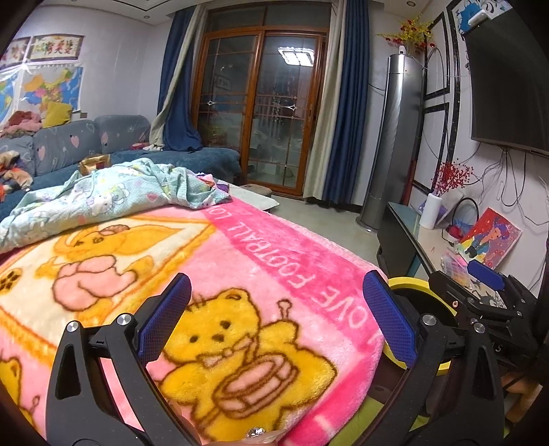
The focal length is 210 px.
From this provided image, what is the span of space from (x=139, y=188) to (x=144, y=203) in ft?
0.153

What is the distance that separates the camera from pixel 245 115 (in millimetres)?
2375

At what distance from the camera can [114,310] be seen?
0.202 m

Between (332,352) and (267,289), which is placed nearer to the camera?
(332,352)

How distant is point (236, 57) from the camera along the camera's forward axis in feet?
6.930

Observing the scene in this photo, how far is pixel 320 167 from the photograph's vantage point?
6.960 feet

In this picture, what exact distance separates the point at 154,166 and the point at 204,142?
7.909 ft

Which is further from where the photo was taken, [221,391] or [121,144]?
[121,144]

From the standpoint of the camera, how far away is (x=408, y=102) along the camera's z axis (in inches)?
55.66

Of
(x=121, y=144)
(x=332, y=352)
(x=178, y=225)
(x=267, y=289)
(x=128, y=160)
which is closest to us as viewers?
(x=332, y=352)

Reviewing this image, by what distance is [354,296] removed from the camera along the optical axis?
0.992 feet

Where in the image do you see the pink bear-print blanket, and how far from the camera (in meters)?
(240, 274), 0.330 meters

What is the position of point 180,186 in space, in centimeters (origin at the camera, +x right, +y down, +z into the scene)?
(-25.9, -8.9, 53.9)

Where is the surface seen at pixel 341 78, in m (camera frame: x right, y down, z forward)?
(0.677, -1.410, 1.703)

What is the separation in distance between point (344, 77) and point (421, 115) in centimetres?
85.3

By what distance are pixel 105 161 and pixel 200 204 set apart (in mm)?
581

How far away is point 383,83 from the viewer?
66.27 inches

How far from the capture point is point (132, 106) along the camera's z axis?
93.71 inches
